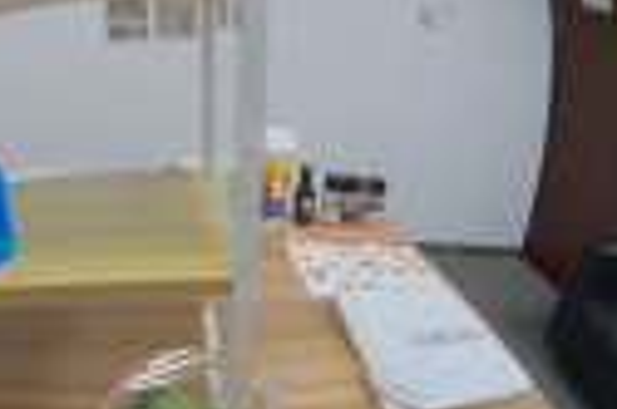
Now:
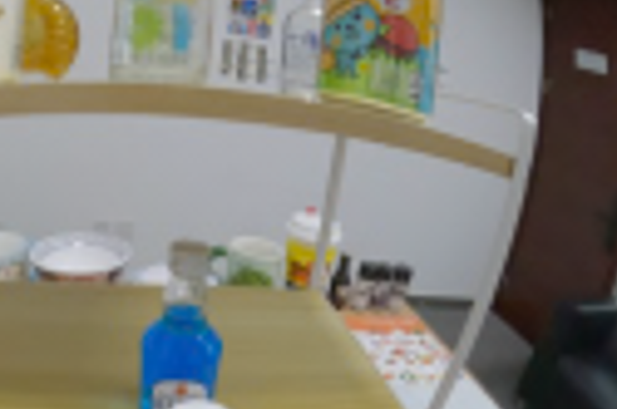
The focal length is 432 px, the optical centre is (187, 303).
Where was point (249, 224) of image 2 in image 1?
hidden
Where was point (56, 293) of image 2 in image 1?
out of view
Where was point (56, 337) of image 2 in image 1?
out of view
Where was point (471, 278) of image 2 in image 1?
[497, 224]
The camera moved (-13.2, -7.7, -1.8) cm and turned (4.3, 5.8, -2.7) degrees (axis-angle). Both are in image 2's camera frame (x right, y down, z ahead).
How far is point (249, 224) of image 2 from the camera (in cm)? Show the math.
In image 1: hidden, so can't triangulate
Depth ≈ 210.5 cm
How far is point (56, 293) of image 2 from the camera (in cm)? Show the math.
In image 1: out of view, so can't triangulate
Depth ≈ 34.8 cm
